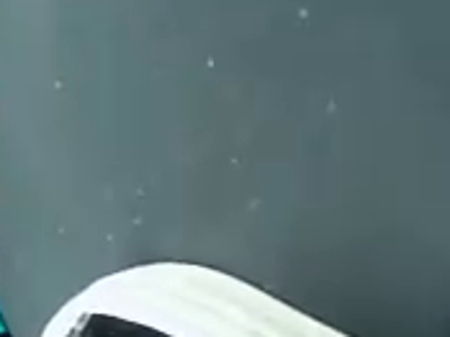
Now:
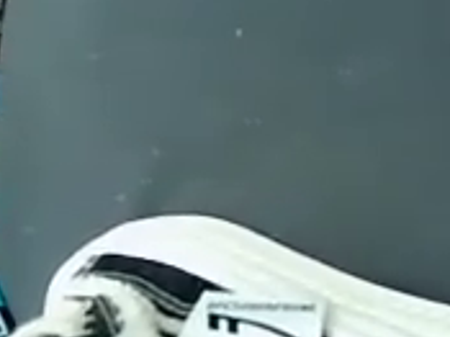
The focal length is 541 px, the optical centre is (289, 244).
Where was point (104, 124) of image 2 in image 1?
[83, 158]
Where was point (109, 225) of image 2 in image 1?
[99, 272]
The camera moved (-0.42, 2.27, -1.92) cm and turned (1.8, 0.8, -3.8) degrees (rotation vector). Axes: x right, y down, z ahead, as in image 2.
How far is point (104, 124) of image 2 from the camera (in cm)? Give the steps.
In image 1: (83, 158)
Lens distortion: too large to triangulate
Depth by eye ~ 28.2 cm
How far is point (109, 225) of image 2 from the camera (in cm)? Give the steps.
In image 1: (99, 272)
Lens distortion: too large to triangulate
Depth by eye ~ 29.3 cm
